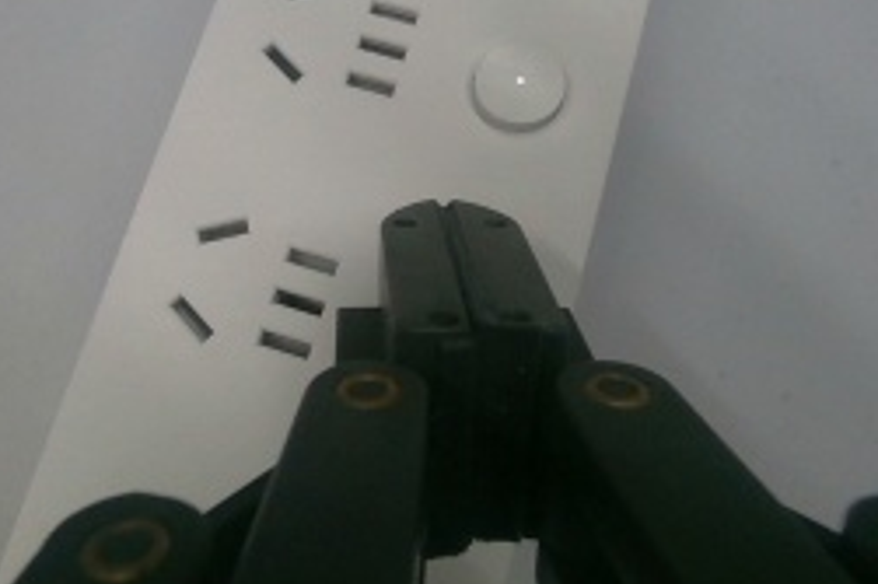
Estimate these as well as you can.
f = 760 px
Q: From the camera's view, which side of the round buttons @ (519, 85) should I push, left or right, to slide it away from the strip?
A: left
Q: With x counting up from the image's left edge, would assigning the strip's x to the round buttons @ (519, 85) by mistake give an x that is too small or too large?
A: too small
